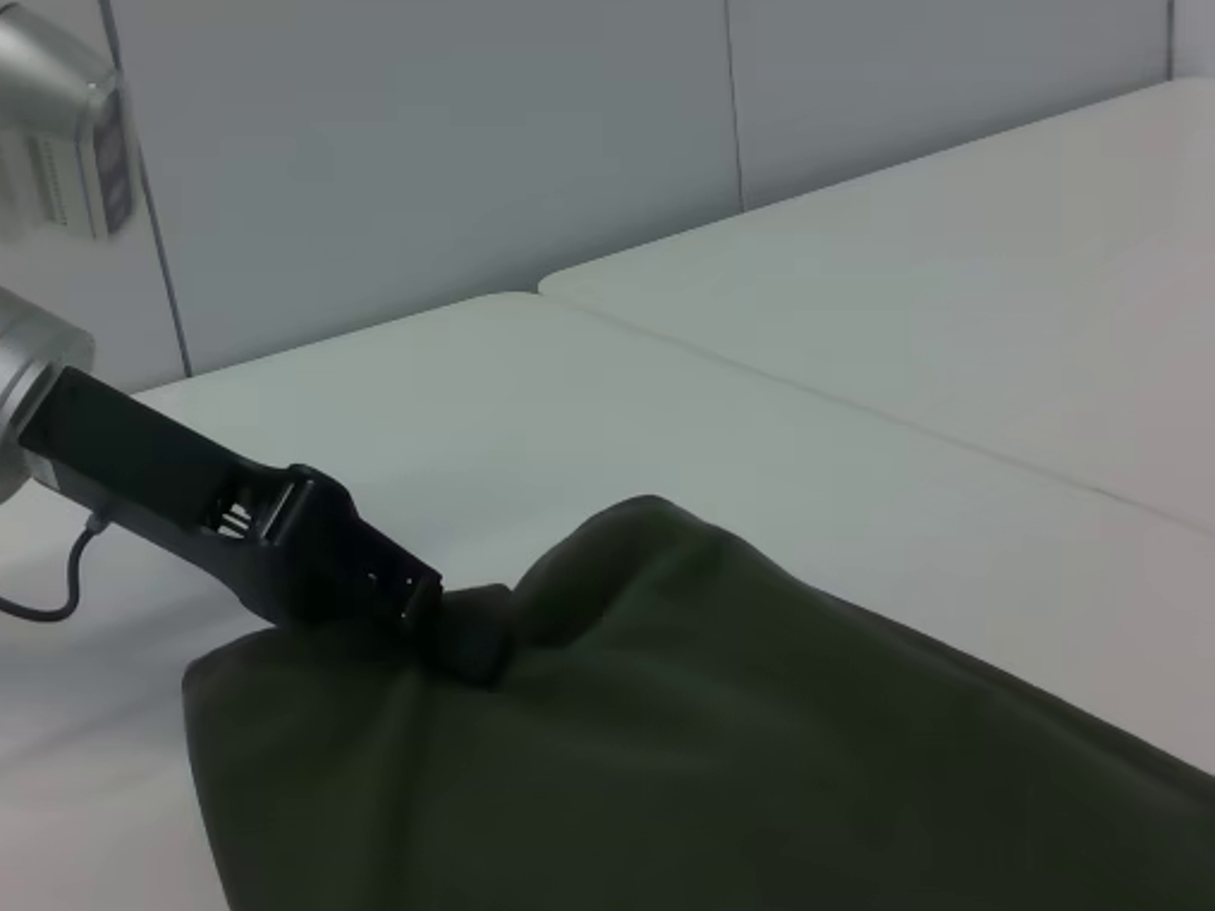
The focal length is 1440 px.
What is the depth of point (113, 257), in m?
0.772
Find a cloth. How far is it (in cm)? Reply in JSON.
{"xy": [706, 742], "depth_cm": 39.6}
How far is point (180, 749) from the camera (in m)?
0.451
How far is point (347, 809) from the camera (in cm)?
38.9
